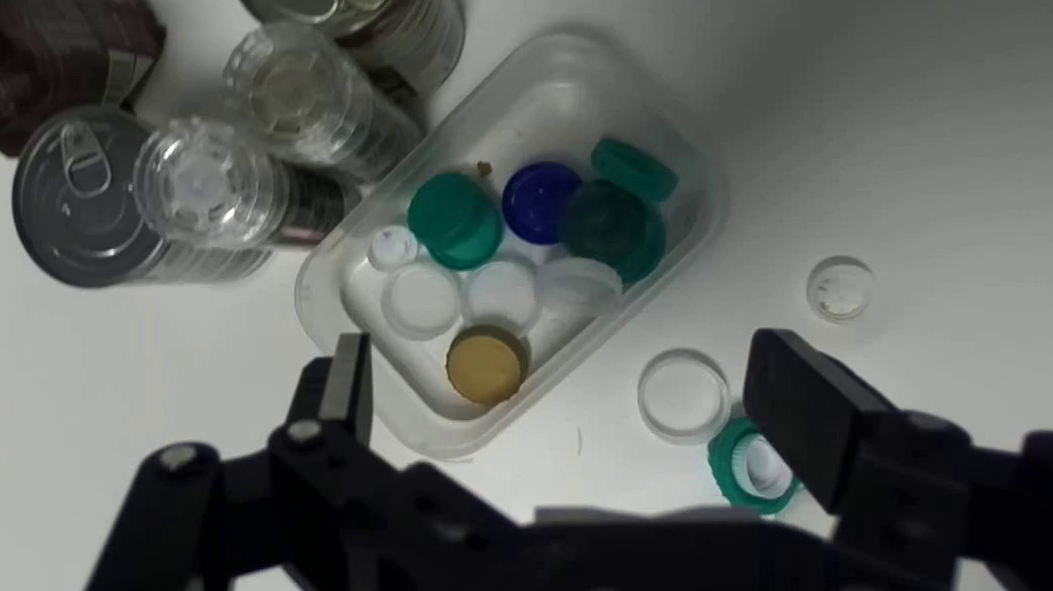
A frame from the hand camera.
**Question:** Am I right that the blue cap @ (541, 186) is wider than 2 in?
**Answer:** no

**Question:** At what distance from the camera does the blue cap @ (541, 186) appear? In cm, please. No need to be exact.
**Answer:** 33 cm

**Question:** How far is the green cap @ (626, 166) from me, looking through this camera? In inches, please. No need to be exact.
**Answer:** 12 in

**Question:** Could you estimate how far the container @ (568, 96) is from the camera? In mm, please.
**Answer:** 338 mm

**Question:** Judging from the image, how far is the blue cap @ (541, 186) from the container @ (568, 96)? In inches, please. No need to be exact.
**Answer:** 2 in

